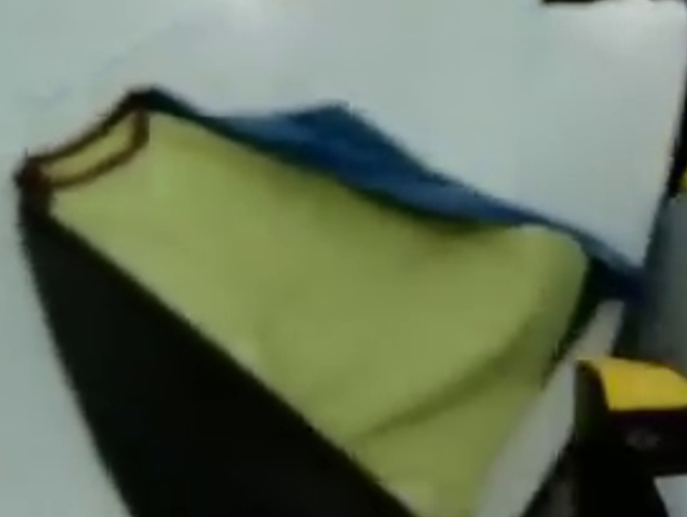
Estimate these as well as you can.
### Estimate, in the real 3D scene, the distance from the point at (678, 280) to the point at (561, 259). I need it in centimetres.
around 12.8 cm

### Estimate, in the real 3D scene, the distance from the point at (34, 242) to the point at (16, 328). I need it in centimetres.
around 7.0 cm

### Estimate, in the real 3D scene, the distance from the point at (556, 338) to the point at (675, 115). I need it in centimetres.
around 33.9 cm

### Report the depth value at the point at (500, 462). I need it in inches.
around 10.9 in

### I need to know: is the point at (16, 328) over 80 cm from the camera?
no

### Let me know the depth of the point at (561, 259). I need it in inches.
around 12.3 in

